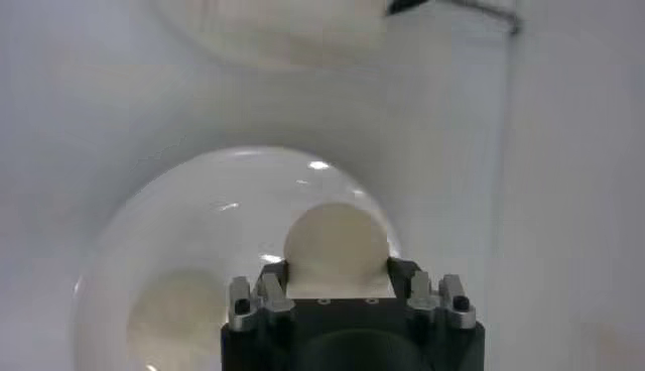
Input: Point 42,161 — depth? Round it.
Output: Maybe 11 inches.
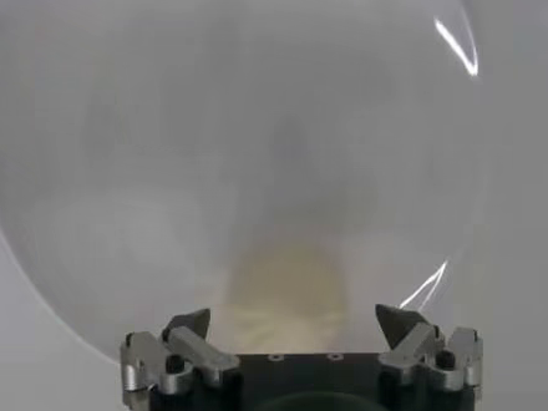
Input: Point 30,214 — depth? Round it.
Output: Maybe 9 inches.
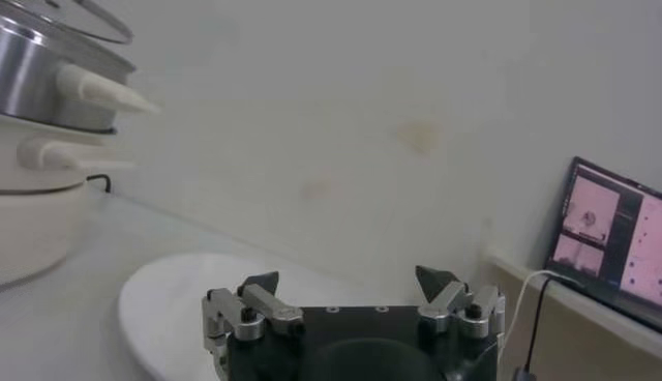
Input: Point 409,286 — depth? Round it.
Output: Maybe 28 inches.
